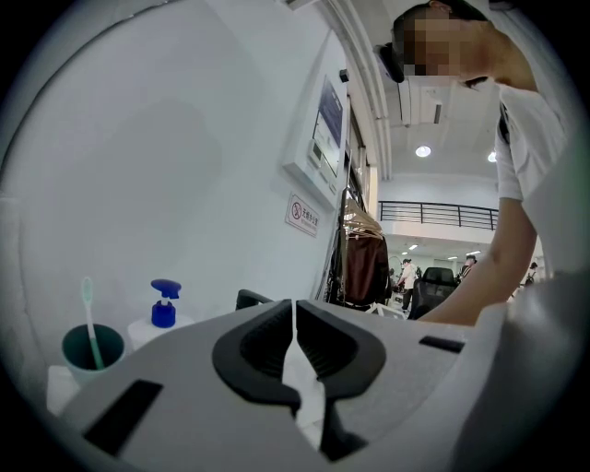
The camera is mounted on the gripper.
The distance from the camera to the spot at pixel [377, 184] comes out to 4110 millimetres.
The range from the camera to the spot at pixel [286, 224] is 481 millimetres.
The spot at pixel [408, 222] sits 4177 millimetres from the camera.
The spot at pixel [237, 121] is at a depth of 277 millimetres.
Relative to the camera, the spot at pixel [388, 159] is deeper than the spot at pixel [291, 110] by 3409 millimetres.
